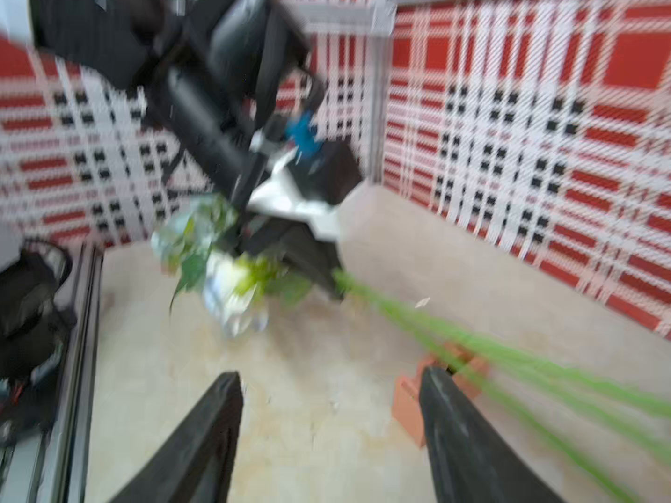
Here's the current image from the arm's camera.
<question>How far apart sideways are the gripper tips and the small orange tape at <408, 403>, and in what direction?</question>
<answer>The side-to-side move that centers the gripper on the small orange tape at <408, 403> is 8.2 cm to the right.</answer>
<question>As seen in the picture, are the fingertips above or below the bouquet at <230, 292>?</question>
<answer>In the picture, the fingertips are below the bouquet at <230, 292>.</answer>
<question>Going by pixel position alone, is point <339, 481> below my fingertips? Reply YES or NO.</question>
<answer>YES.</answer>
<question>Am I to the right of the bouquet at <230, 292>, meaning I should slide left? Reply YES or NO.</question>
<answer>YES</answer>
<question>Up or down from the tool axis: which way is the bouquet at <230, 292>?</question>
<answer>In gripper coordinates, pointing straight at the bouquet at <230, 292> requires the gripper to move down.</answer>
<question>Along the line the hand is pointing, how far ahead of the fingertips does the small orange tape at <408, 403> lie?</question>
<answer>The approach depth from the fingertips to the small orange tape at <408, 403> is about 15.3 cm.</answer>
